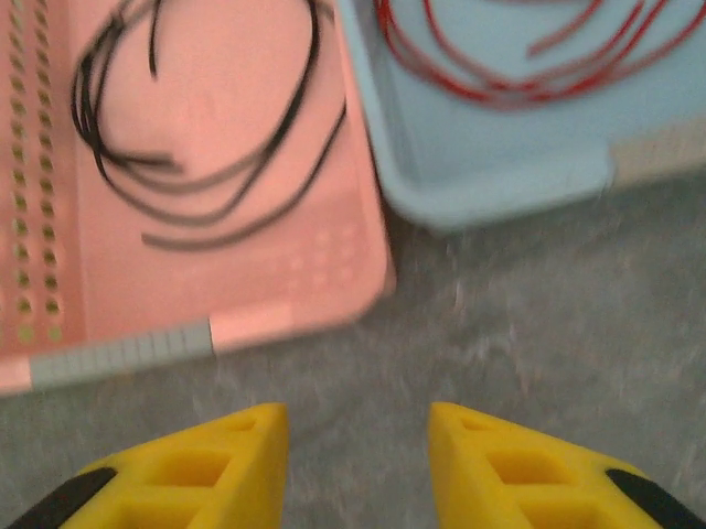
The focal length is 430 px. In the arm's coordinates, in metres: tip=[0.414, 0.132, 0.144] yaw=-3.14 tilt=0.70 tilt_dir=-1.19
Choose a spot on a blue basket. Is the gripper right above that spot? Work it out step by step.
Blue basket: at (459, 162)
Where the gripper would land: (433, 378)
Offset right in the picture ~ 0.017 m
Offset up in the picture ~ 0.106 m
Picture right, in the arm's axes = (cos(yaw), sin(yaw)) = (cos(-3.14), sin(-3.14)) = (-1.000, -0.002)
Picture up, in the arm's axes = (-sin(yaw), cos(yaw)) = (0.002, -1.000)
Move = offset right * picture right + offset up * picture up = 0.017 * (-1.000, -0.002) + 0.106 * (0.002, -1.000) = (-0.017, -0.106) m
Target = tip + move = (0.414, 0.132) + (-0.017, -0.106) = (0.397, 0.026) m
Length of the move = sqrt((-0.017)**2 + (-0.106)**2) = 0.107 m
Lined up (within 0.02 m)? 0.107 >= 0.02, so no
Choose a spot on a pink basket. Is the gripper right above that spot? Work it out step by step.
Pink basket: at (96, 303)
Where the gripper would land: (433, 378)
Offset right in the picture ~ -0.200 m
Offset up in the picture ~ 0.040 m
Picture right, in the arm's axes = (cos(yaw), sin(yaw)) = (cos(-3.14), sin(-3.14)) = (-1.000, -0.002)
Picture up, in the arm's axes = (-sin(yaw), cos(yaw)) = (0.002, -1.000)
Move = offset right * picture right + offset up * picture up = -0.200 * (-1.000, -0.002) + 0.040 * (0.002, -1.000) = (0.200, -0.040) m
Target = tip + move = (0.414, 0.132) + (0.200, -0.040) = (0.614, 0.092) m
Length of the move = sqrt(0.200**2 + (-0.040)**2) = 0.204 m
Lined up (within 0.02 m)? 0.204 >= 0.02, so no
